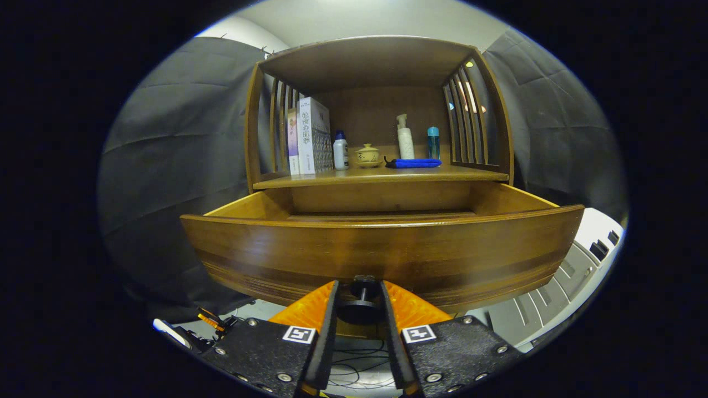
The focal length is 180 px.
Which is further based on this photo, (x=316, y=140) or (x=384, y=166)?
(x=384, y=166)

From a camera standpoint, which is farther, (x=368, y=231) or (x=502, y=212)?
(x=502, y=212)

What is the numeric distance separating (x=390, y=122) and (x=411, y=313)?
0.656 metres

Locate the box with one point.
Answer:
(315, 134)

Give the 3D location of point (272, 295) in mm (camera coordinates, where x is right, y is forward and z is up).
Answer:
(-92, 161, -122)

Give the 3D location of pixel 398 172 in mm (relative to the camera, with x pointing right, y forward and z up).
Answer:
(88, 352, 61)

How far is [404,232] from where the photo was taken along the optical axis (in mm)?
118

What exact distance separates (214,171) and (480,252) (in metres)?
1.069

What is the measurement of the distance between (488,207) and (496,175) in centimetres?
9.0

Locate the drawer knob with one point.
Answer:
[362, 298]

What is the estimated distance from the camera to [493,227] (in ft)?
0.348

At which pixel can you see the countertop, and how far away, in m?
(381, 175), 0.307 m

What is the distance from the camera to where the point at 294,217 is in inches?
18.53

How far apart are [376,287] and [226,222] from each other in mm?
153

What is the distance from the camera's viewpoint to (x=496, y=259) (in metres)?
0.112

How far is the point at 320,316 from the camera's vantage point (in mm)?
84

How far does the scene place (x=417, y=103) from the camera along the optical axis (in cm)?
55.7

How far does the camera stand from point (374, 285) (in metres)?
0.125

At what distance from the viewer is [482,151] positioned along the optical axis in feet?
1.141

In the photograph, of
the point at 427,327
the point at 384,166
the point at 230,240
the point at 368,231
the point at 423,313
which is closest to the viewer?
the point at 427,327
